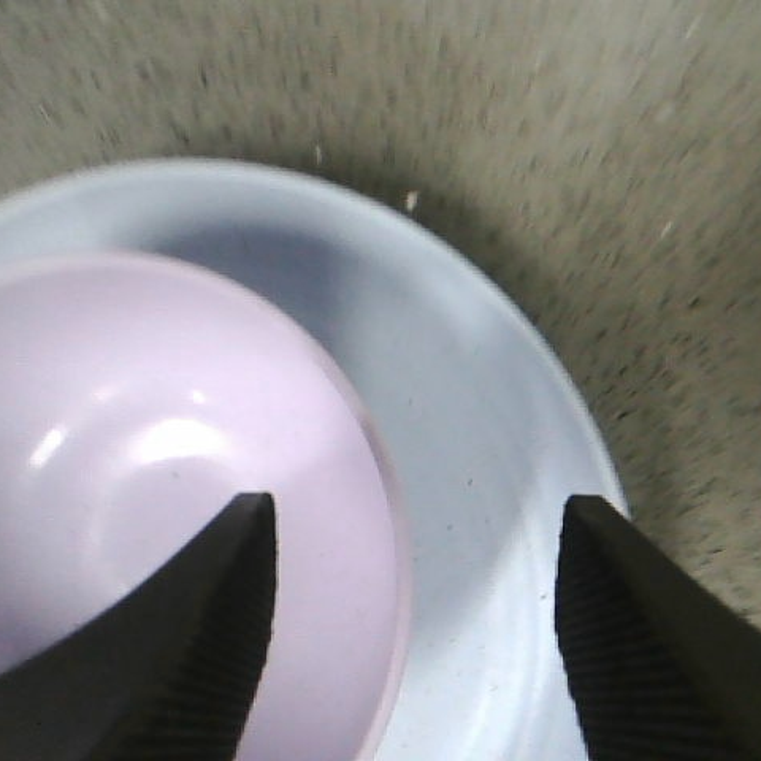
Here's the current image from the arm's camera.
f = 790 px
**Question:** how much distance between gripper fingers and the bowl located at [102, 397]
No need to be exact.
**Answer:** 120 millimetres

